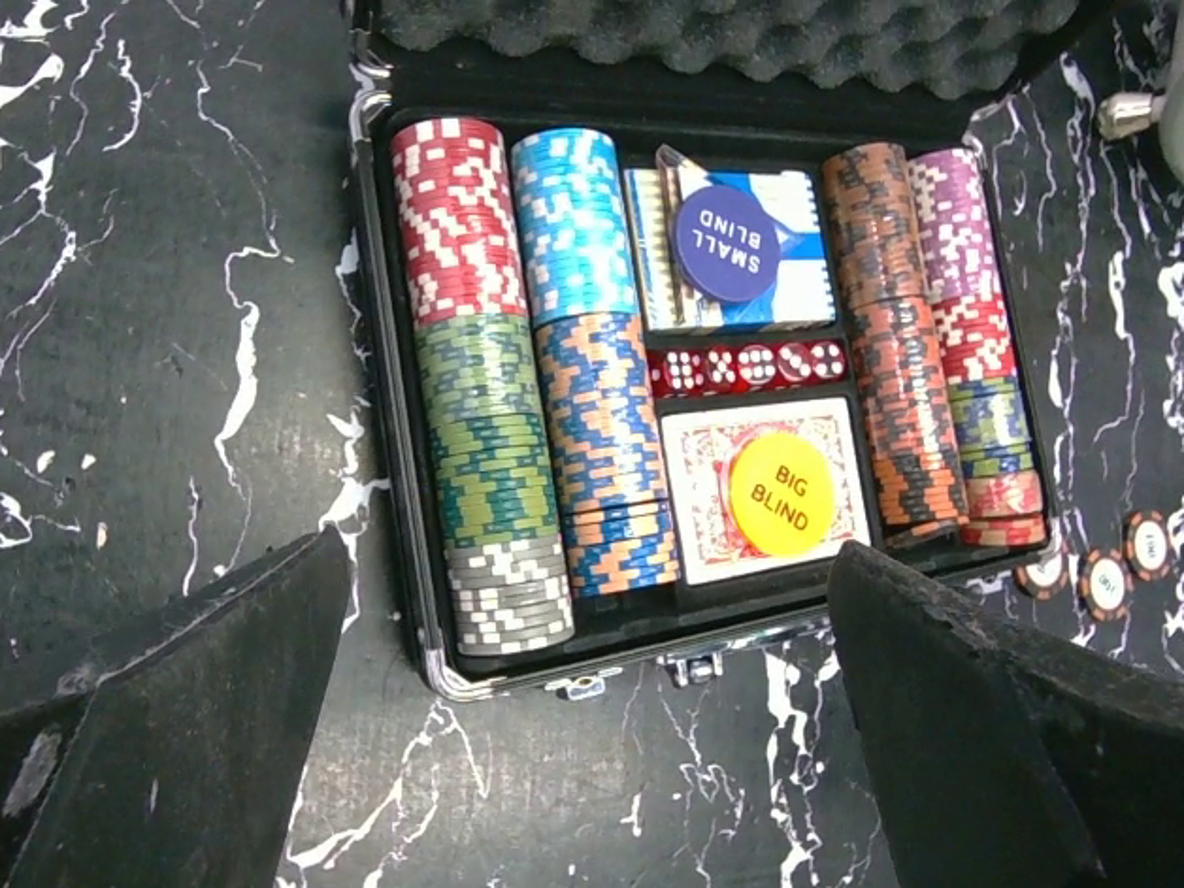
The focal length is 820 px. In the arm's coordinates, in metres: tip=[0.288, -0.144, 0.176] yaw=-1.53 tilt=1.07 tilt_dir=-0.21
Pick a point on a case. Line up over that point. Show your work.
Case: pixel (745, 123)
Spot straight below the gripper: (424, 564)
Gap right in the picture ~ 0.123 m
Gap up in the picture ~ 0.179 m
Picture right, in the arm's axes = (cos(yaw), sin(yaw)) = (cos(-1.53), sin(-1.53)) = (0.041, -0.999)
Picture up, in the arm's axes = (-sin(yaw), cos(yaw)) = (0.999, 0.041)
Move = gap right * picture right + gap up * picture up = 0.123 * (0.041, -0.999) + 0.179 * (0.999, 0.041) = (0.184, -0.116) m
Goal = tip + move = (0.288, -0.144) + (0.184, -0.116) = (0.472, -0.260) m
Distance to move = sqrt(0.184**2 + (-0.116)**2) = 0.218 m
Already lined up (within 0.02 m)? 0.218 >= 0.02, so no
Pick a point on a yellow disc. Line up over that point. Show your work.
Yellow disc: pixel (783, 494)
Spot straight below the gripper: (424, 564)
Gap right in the picture ~ 0.137 m
Gap up in the picture ~ 0.028 m
Picture right, in the arm's axes = (cos(yaw), sin(yaw)) = (cos(-1.53), sin(-1.53)) = (0.041, -0.999)
Picture up, in the arm's axes = (-sin(yaw), cos(yaw)) = (0.999, 0.041)
Move = gap right * picture right + gap up * picture up = 0.137 * (0.041, -0.999) + 0.028 * (0.999, 0.041) = (0.034, -0.136) m
Goal = tip + move = (0.288, -0.144) + (0.034, -0.136) = (0.322, -0.280) m
Distance to move = sqrt(0.034**2 + (-0.136)**2) = 0.140 m
Already lined up (within 0.02 m)? 0.140 >= 0.02, so no
